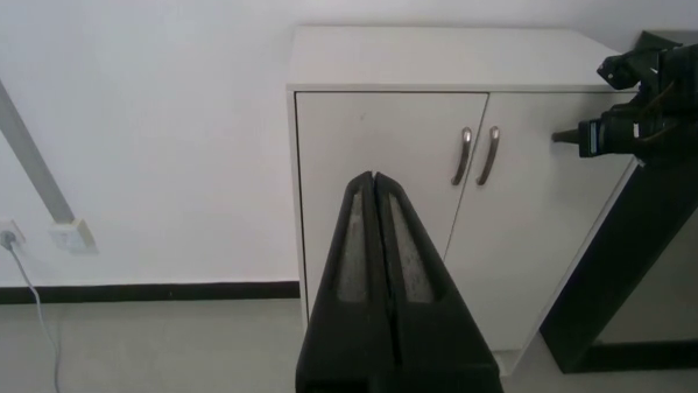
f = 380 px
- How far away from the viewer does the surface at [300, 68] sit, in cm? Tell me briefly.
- From the viewpoint of this photo, the surface at [300, 68] is 46.0 cm away.
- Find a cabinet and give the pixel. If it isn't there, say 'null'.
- [438, 57]
